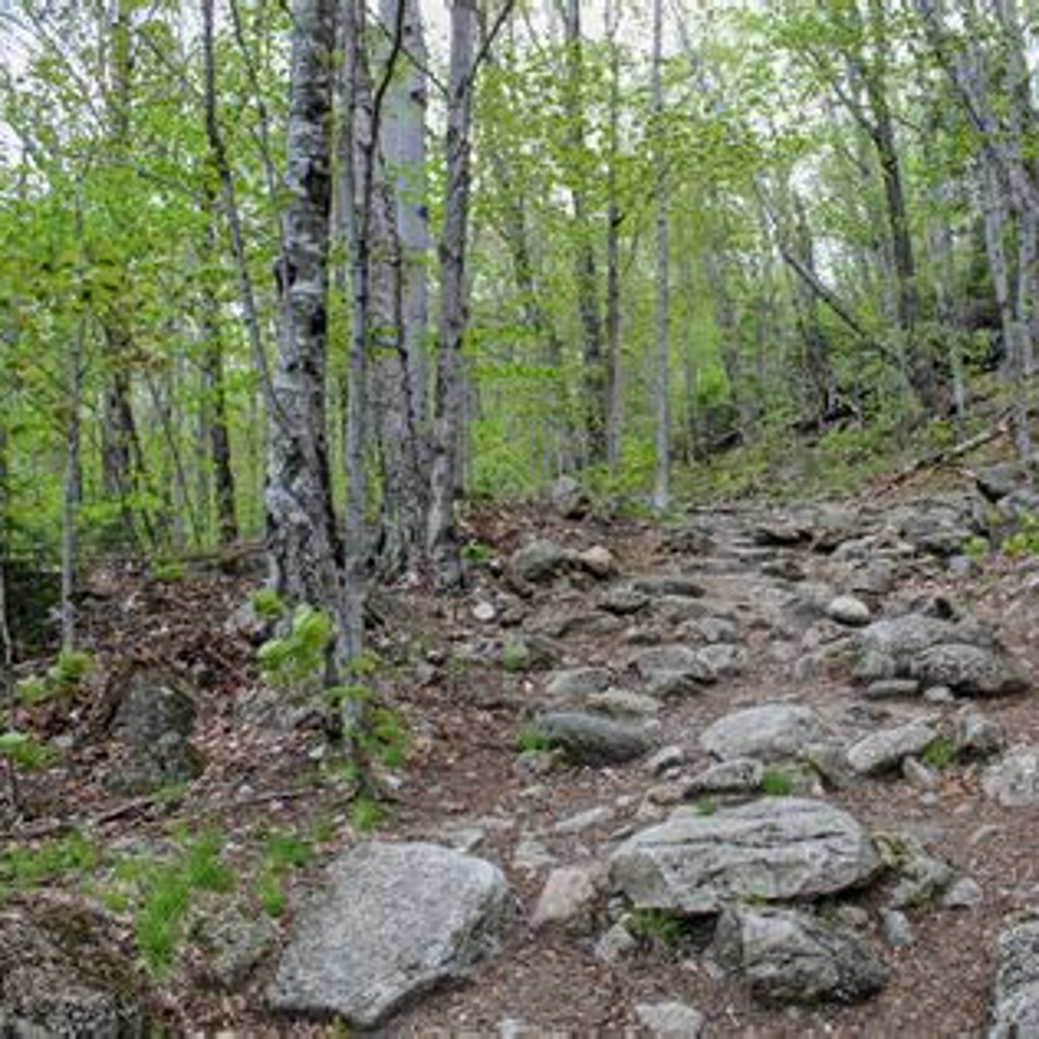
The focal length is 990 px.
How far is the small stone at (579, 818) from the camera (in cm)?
512.5
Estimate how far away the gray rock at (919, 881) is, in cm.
419.5
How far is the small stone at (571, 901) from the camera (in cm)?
426.6
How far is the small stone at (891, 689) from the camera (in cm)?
652.9
